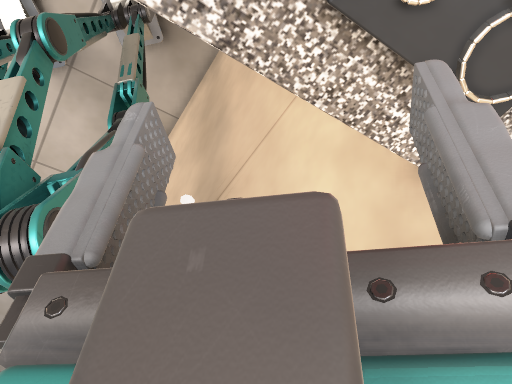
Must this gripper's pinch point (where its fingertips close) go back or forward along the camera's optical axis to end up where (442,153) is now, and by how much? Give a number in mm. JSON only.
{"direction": "back", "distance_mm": 50}

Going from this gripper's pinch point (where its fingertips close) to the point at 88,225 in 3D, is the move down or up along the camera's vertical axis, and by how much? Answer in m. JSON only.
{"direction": "down", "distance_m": 0.039}

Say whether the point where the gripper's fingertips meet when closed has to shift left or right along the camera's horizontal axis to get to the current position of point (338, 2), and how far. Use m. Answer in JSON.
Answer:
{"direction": "right", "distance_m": 0.028}

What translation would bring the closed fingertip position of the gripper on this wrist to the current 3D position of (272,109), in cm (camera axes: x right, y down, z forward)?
(1.6, -10.0, 47.8)

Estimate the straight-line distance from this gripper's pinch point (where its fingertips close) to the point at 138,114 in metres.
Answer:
0.054

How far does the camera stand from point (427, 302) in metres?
0.064

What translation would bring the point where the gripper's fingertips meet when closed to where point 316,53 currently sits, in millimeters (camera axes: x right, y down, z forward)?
(22, -44, 59)

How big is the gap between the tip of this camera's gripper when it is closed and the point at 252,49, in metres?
0.072

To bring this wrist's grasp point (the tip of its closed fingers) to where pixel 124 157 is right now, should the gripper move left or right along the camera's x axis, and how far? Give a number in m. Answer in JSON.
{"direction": "left", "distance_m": 0.052}

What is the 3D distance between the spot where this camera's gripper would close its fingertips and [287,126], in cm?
41.4

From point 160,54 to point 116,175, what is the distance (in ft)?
3.584

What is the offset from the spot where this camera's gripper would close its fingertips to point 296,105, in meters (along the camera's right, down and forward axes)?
(0.047, -0.091, 0.408)

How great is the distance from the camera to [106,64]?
1.128 meters

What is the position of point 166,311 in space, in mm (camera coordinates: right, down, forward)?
(-10, 14, 47)

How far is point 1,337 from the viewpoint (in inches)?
3.46

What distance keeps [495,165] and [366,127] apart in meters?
0.158

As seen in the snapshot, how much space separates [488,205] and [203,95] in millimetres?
1049

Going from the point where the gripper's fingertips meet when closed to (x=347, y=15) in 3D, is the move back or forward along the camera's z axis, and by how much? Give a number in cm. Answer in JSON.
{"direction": "forward", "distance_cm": 3.4}

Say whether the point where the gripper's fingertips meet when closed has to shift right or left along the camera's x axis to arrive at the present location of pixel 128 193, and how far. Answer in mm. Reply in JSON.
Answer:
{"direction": "left", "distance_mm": 49}

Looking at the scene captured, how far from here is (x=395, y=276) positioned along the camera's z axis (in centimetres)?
6.9
